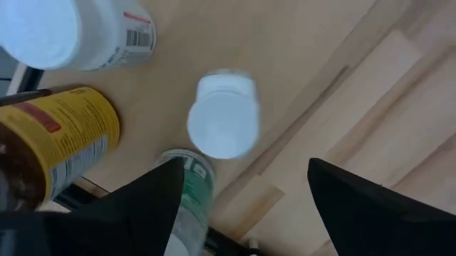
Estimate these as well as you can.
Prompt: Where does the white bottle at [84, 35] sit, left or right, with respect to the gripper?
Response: Left

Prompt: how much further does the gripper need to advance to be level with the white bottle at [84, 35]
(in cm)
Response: About 2cm

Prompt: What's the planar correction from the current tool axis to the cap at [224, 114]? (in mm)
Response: 13mm left, 20mm up

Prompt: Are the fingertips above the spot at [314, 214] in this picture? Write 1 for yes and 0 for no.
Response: 1

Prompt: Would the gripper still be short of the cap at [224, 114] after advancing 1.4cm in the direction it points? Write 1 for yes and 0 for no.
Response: 1

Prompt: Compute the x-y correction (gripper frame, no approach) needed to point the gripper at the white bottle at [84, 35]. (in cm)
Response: 8cm left, 6cm up

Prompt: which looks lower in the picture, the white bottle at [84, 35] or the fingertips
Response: The fingertips

